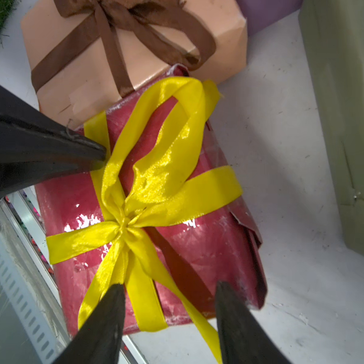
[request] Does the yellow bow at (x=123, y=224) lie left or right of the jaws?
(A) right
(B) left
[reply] B
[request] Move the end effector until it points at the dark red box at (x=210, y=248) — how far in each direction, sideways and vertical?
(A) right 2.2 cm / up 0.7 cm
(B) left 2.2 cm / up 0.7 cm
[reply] A
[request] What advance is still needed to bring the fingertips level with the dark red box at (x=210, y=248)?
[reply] 2.0 cm
